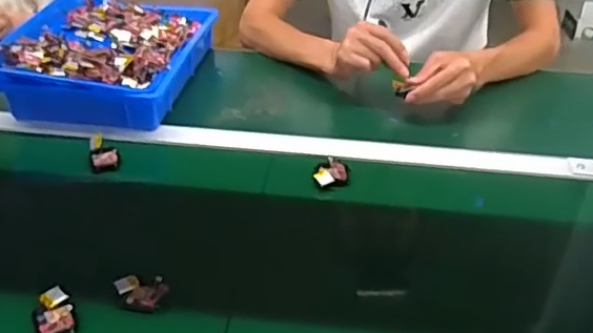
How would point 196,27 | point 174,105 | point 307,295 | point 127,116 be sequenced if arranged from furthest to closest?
point 307,295, point 196,27, point 174,105, point 127,116

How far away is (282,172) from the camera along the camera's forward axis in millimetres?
772

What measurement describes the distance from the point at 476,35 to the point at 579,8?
5.432 ft

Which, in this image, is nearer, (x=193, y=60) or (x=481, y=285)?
(x=193, y=60)

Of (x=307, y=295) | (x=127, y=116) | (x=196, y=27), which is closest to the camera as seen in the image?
(x=127, y=116)

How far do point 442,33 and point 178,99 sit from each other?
1.603 ft

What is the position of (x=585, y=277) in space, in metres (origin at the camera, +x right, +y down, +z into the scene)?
(0.417, 0.161, 0.884)

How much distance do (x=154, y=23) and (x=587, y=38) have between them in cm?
217.2

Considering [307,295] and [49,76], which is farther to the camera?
[307,295]

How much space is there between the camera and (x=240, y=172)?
2.522 feet

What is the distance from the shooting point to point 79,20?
991mm

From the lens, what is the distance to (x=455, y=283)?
3.755 ft

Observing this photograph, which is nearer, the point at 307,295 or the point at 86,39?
the point at 86,39

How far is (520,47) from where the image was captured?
3.275ft

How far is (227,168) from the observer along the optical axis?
77.6 cm

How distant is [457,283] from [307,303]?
0.287m

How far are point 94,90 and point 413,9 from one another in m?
0.581

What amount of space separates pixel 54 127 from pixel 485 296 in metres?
0.779

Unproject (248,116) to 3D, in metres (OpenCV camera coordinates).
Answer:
(-0.069, -0.073, 0.893)

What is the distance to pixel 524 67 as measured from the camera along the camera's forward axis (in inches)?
39.81

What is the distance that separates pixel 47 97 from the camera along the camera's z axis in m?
0.856

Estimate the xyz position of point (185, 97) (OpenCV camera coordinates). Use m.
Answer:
(-0.173, -0.108, 0.962)

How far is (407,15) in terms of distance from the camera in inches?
43.72
